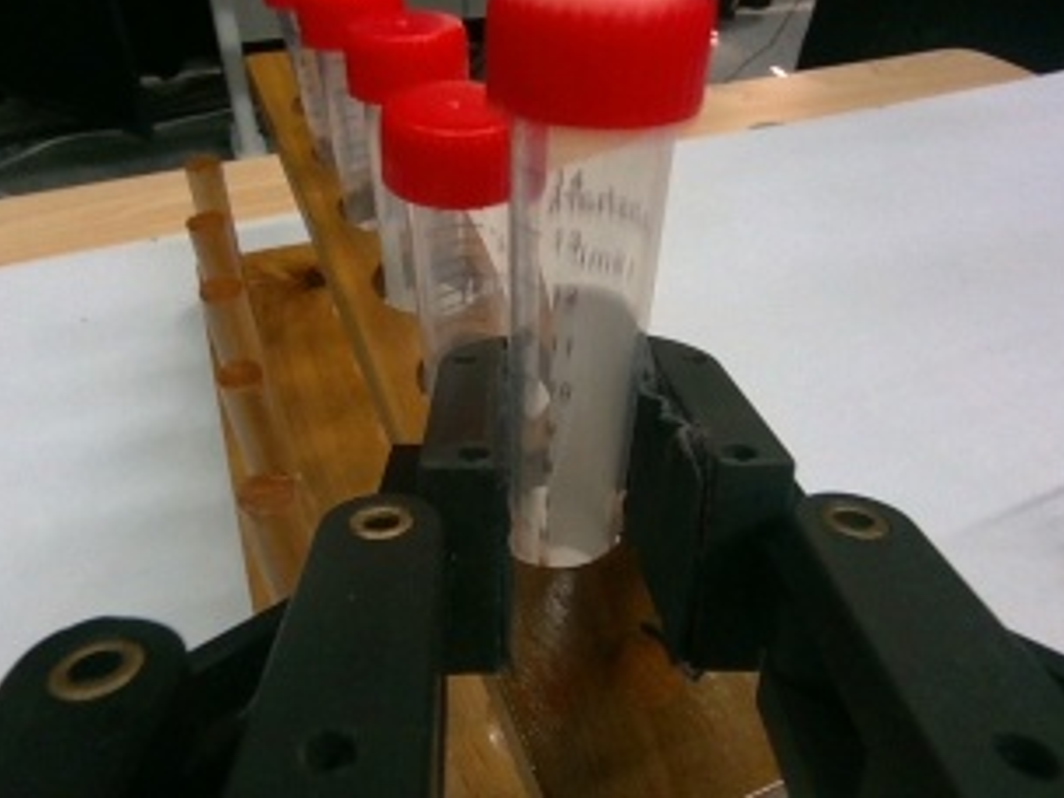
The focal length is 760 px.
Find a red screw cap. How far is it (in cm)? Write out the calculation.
Position in the image: (596, 26)
Edges: (488, 45), (708, 45)
Size in pixels = 708 - 488 = 220 px
Actual size ≈ 1.9 cm
Depth = focal length * actual size / size in pixels = 760 * 1.9 / 220 = 6.6 cm
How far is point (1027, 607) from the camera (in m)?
0.200
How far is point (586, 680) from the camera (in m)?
0.080
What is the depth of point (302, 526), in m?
0.121
